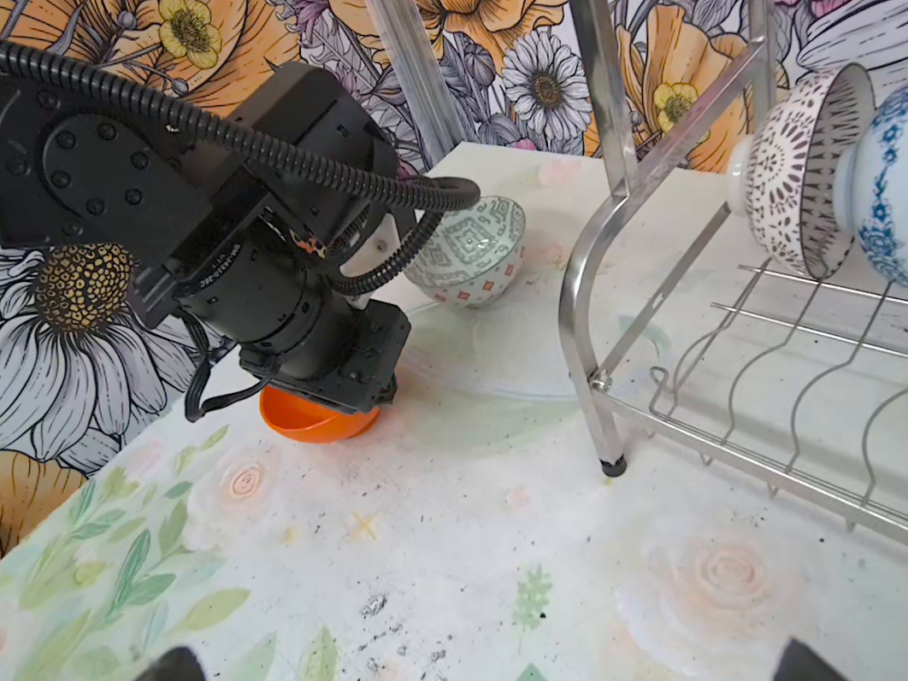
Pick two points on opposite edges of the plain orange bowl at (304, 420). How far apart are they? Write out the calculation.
Actual span ≈ 8.7 cm
Edge pixels: (260, 409), (366, 430)
Span in pixels = √((366 - 260)² + (430 - 409)²) = 108 px
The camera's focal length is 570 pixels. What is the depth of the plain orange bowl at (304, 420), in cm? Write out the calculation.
Distance from the camera = focal length · actual span / span in pixels = 570 · 8.7 / 108 = 45.9 cm
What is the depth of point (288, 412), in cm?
45.8
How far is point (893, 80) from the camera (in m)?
0.418
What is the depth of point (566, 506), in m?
0.370
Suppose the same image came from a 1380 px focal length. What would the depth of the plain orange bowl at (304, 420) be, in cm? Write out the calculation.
Distance from the camera = focal length · actual span / span in pixels = 1380 · 8.7 / 108 = 111.2 cm
